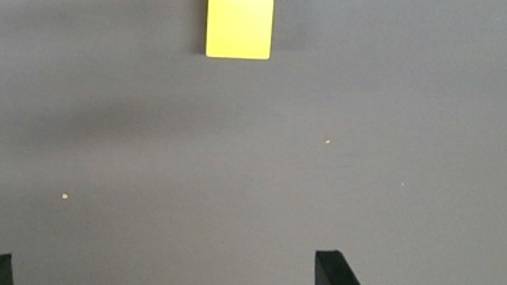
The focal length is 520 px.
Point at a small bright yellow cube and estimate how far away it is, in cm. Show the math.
Position in the image: (238, 16)
Opposite edges: (208, 24), (271, 27)
Span in pixels = sqrt((271 - 208)^2 + (27 - 24)^2) = 63 px
True span: about 5.0 cm
Distance from the camera = focal length * true span / span in pixels = 520 * 5.0 / 63 = 41.3 cm
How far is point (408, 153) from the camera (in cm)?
46.2
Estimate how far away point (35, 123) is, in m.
0.463
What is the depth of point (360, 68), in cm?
44.6
